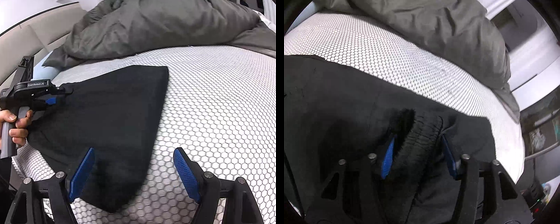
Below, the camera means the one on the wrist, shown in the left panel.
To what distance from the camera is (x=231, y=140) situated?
0.14 m

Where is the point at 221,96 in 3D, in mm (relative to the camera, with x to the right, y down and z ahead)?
(156, -31, 196)

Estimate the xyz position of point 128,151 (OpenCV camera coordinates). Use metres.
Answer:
(-0.012, 0.049, 0.152)

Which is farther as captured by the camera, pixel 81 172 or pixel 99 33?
pixel 99 33

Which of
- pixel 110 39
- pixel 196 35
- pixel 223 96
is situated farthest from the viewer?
pixel 110 39

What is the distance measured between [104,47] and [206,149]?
0.60 m

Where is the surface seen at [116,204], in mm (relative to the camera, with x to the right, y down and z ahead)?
(-23, 107, 115)

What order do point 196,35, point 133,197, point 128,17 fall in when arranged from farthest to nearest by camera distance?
point 128,17, point 196,35, point 133,197

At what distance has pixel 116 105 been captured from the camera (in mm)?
220

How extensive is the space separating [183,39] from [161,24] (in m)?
0.10

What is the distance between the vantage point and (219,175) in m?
0.11

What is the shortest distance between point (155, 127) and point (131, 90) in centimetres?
8.8

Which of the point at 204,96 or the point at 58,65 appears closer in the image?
the point at 204,96

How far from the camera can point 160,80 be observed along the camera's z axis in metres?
0.24

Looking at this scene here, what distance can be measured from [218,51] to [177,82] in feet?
0.85

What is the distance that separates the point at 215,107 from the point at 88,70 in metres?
0.54

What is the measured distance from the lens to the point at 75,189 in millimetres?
65

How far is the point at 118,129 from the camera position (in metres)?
0.18

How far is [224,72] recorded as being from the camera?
0.792ft

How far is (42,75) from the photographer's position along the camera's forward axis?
0.67m

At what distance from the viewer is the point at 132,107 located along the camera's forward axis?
0.675ft

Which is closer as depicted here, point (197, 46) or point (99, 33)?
point (197, 46)

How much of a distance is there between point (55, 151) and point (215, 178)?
9.28 inches
